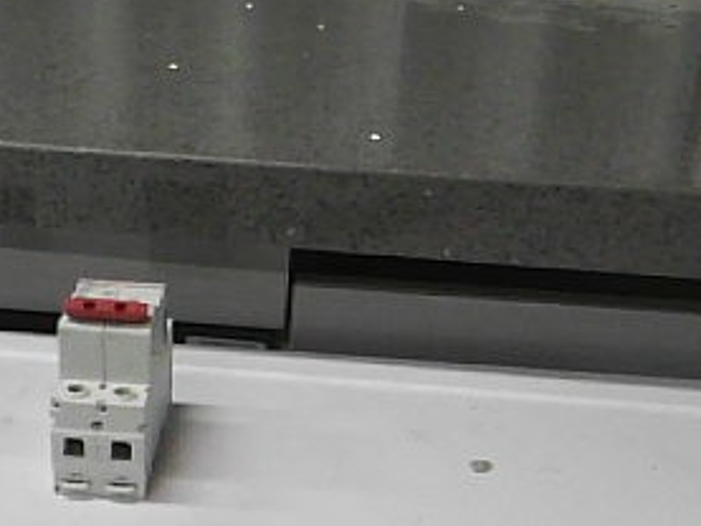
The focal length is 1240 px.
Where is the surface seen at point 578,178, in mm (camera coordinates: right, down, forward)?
(99, -37, 565)

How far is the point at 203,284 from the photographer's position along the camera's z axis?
23.62 inches

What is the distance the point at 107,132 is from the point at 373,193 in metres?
0.130

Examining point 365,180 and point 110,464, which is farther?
point 365,180

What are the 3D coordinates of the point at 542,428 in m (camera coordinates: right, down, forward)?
(0.083, 0.072, 0.551)

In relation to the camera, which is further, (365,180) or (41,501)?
(365,180)

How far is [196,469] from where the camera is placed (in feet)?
1.632

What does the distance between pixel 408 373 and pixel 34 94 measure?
239mm

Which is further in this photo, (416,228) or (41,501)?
(416,228)

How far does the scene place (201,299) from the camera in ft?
1.981

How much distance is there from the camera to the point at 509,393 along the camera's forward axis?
57.9cm

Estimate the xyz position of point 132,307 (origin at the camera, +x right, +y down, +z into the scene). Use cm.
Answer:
(-8.2, 1.7, 46.6)

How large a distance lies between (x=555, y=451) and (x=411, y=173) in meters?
0.136

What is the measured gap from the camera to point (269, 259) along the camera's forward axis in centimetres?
59.5

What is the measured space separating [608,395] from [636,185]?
3.80 inches

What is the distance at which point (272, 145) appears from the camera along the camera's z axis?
583mm

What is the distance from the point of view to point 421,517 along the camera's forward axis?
1.571 feet

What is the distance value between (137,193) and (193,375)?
87 millimetres

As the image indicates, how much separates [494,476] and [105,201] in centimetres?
21.3

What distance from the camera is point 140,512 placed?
465 millimetres

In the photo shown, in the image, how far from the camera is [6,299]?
603mm
